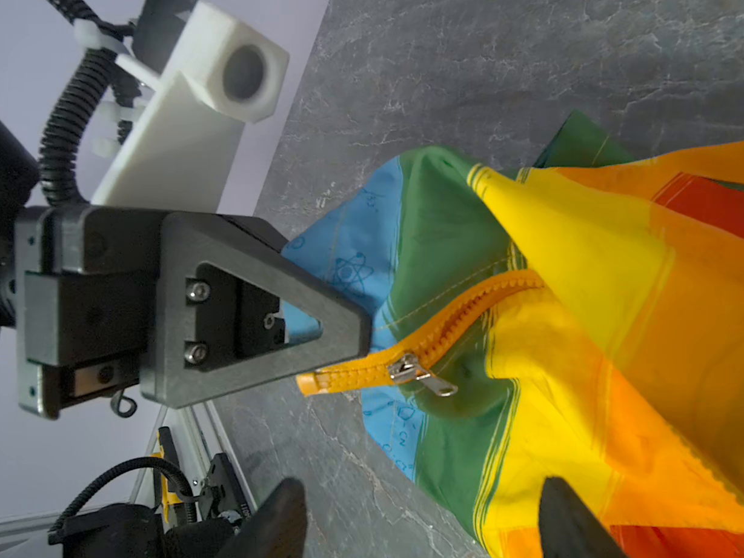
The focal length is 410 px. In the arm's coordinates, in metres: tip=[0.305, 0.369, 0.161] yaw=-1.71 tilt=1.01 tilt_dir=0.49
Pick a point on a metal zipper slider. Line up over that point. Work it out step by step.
Metal zipper slider: pixel (405, 373)
Where the gripper would land: (592, 455)
Error right in the picture ≈ -0.033 m
Error up in the picture ≈ 0.030 m
Picture right, in the arm's axes = (cos(yaw), sin(yaw)) = (cos(-1.71), sin(-1.71)) = (-0.139, -0.990)
Picture up, in the arm's axes = (-sin(yaw), cos(yaw)) = (0.990, -0.139)
Move = error right × picture right + error up × picture up = -0.033 × (-0.139, -0.990) + 0.030 × (0.990, -0.139) = (0.034, 0.029) m
Goal = tip + move = (0.305, 0.369) + (0.034, 0.029) = (0.339, 0.398) m
Distance to move = √(0.034² + 0.029²) = 0.045 m
Lined up before moving (within 0.02 m)? 0.045 ≥ 0.02, so no
